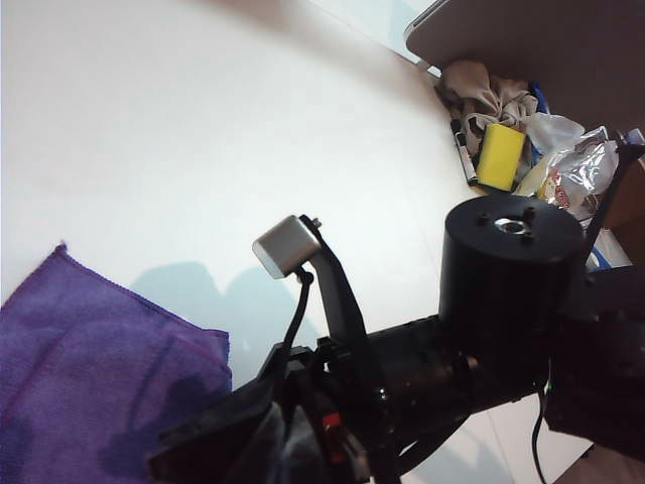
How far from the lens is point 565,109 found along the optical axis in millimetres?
1067

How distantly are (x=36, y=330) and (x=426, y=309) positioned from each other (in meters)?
0.404

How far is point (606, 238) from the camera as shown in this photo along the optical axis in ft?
4.448

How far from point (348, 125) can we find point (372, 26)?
0.295 meters

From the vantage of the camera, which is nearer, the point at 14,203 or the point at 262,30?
the point at 14,203

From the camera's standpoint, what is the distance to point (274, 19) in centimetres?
57.4

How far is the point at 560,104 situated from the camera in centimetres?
104.5

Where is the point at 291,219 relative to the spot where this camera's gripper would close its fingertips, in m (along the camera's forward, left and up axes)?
(0.144, 0.011, 0.051)

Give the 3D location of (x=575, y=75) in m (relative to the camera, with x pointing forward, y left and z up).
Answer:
(0.954, -0.508, 0.349)

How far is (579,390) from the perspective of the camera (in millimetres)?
220

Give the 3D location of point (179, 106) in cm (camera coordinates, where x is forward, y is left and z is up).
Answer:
(40.3, 13.3, 12.0)

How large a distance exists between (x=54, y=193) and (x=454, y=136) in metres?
0.705

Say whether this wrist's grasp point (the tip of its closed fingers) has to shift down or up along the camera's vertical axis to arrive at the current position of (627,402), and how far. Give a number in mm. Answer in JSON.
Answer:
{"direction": "down", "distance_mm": 35}

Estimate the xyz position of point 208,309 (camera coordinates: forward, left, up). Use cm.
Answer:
(33.9, 9.1, -4.9)

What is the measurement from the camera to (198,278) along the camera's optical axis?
13.52 inches

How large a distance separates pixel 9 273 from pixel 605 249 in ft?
4.540

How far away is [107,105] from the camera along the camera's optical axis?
13.79 inches

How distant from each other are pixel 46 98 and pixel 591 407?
380 mm

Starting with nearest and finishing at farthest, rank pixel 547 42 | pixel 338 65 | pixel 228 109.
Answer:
pixel 228 109
pixel 338 65
pixel 547 42

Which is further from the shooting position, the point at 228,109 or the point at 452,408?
the point at 228,109

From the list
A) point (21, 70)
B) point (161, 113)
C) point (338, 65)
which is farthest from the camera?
point (338, 65)

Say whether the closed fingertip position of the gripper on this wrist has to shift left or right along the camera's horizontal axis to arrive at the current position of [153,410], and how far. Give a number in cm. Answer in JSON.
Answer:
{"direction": "left", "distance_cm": 9.8}

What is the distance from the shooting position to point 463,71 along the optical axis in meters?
0.843

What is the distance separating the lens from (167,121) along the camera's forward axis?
0.386 meters

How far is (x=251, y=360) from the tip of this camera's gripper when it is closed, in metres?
0.261

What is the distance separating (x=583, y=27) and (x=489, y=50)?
17.1cm

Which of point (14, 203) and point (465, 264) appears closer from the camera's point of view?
point (465, 264)
